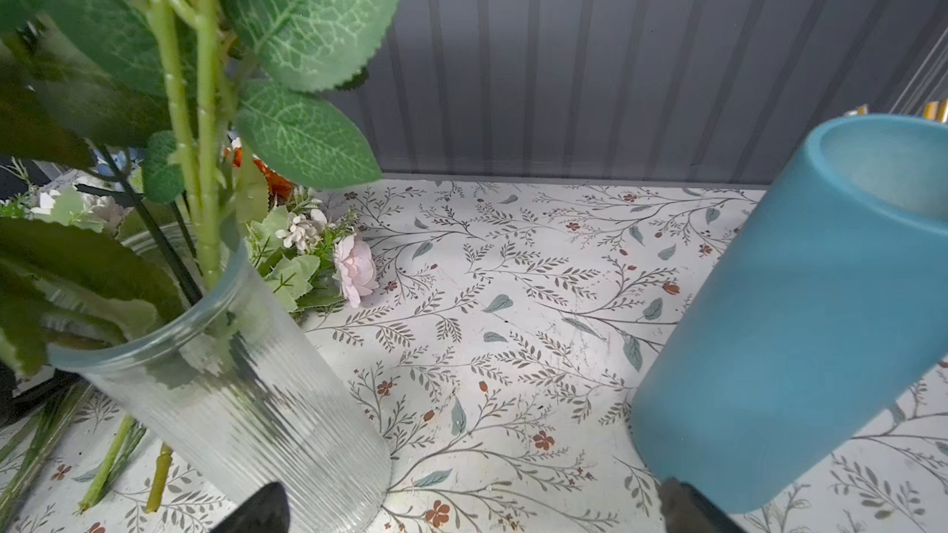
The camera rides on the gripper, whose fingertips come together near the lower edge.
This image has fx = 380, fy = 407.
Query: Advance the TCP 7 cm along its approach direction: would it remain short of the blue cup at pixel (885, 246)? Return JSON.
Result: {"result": false}
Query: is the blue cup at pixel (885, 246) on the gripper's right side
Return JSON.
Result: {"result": true}
